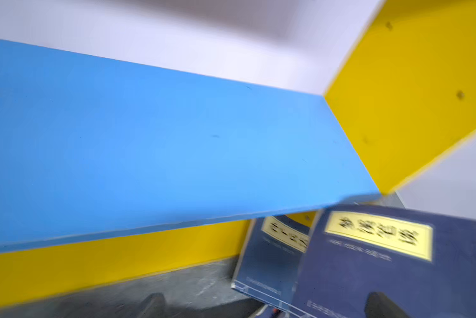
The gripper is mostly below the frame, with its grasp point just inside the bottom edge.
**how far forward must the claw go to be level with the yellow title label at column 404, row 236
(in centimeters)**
8.8 cm

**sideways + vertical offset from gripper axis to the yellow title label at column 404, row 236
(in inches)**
Right: 5.1 in; down: 1.4 in

